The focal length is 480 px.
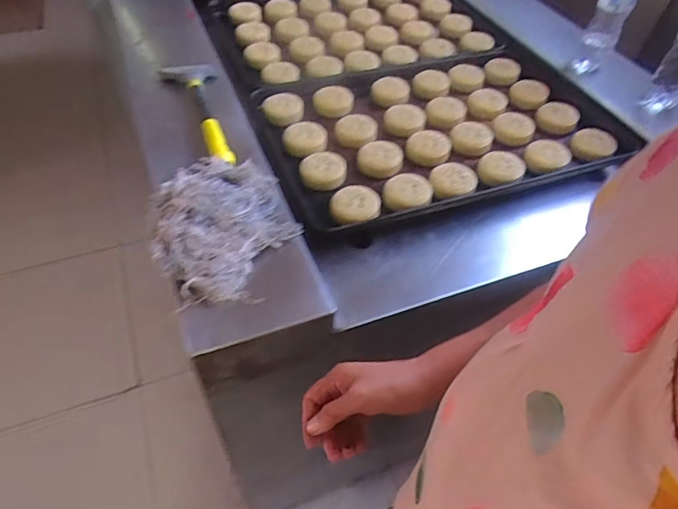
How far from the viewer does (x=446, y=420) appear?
33.2 centimetres

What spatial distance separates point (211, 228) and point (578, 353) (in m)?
0.449

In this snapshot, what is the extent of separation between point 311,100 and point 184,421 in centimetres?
93.2

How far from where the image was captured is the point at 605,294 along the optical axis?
0.258 metres

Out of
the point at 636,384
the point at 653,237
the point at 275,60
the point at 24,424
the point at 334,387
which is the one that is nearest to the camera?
the point at 636,384

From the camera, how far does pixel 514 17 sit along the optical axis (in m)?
1.273

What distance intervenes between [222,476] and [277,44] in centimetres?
105.7

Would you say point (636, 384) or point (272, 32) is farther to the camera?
point (272, 32)

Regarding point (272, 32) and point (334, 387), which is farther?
point (272, 32)

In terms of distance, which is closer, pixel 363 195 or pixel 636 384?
pixel 636 384

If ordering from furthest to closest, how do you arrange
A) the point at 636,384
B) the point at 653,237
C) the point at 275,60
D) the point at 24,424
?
the point at 24,424, the point at 275,60, the point at 653,237, the point at 636,384

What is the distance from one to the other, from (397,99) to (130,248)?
44.71 inches

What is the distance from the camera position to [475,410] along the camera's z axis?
0.311 meters

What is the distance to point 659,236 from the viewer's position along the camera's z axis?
24.6 centimetres

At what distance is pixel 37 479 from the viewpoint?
119.7 cm

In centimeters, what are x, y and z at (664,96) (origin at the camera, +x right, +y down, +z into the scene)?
(63.1, -30.7, 93.4)

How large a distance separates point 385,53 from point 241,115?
0.425 meters

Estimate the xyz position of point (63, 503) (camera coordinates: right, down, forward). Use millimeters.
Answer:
(-667, 603, 1166)

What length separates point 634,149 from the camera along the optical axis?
859 millimetres

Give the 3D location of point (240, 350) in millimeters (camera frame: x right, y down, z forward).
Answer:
(-115, 112, 562)

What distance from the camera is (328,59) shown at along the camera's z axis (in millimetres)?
1005

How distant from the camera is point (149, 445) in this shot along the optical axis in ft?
4.114

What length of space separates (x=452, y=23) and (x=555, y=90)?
349 mm
